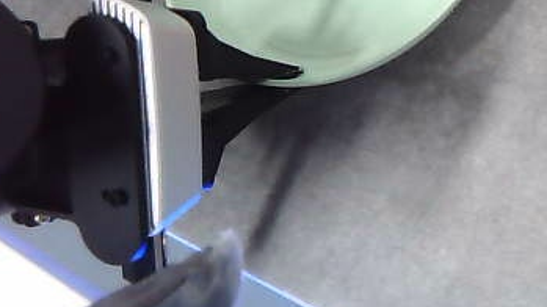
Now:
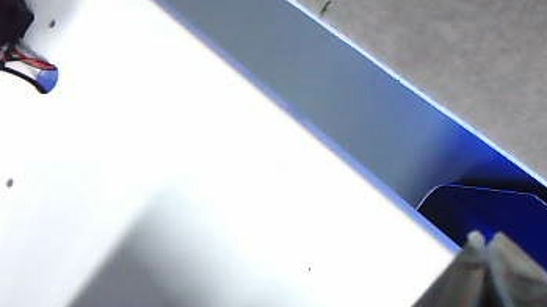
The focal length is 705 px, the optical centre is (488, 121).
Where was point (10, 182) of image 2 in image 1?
out of view
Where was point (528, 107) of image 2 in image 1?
[297, 243]
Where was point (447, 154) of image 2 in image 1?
hidden
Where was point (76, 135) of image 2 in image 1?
out of view
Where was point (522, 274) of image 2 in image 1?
on the gripper
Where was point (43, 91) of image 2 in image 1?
out of view
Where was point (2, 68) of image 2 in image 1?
out of view
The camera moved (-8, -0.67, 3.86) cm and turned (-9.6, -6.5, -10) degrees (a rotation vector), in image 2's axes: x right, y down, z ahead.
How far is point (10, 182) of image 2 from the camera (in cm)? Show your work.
In image 1: out of view, so can't triangulate
Depth by eye ≈ 45.4 cm
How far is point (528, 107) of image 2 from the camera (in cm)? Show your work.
In image 1: (297, 243)
Lens distortion: small
Corrected for the turn = (297, 243) rotated by (9.6, 6.5, 10) degrees = (375, 96)
Shift in x = 375 - 528 = -153 px
Pixels from centre = 375 - 488 = -113 px
Depth = (focal length * move right - pixels from centre * move ahead) / shift = (705 * (-8) - (-113) * 3.86) / (-153) = (-5640 - (-436.18)) / (-153) = -5203.82 / (-153) = 34.0 cm
